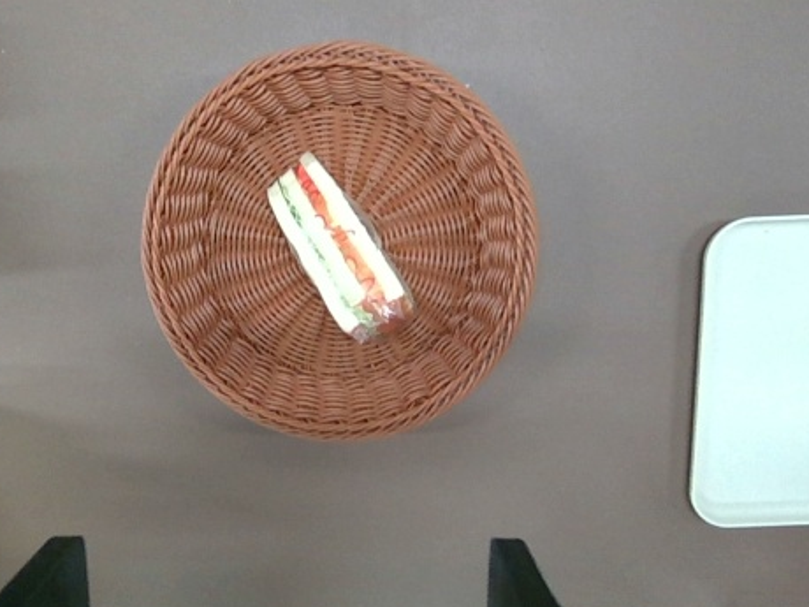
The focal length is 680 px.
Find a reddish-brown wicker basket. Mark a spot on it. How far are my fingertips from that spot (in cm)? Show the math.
Where the fingertips would meet: pixel (293, 548), depth ≈ 16.3 cm
Reddish-brown wicker basket: pixel (403, 136), depth ≈ 52.5 cm
Forward = object depth − fingertip depth = 52.5 − 16.3 = 36.2 cm
Right of the fingertips ≈ 5.8 cm
Down from the fingertips ≈ -20.1 cm
Total distance = √(forward² + right² + down²) = √(36.2² + 5.8² + (-20.1)²) = 41.8 cm
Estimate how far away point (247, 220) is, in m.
0.544
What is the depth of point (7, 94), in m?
0.543
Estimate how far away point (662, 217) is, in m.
0.543
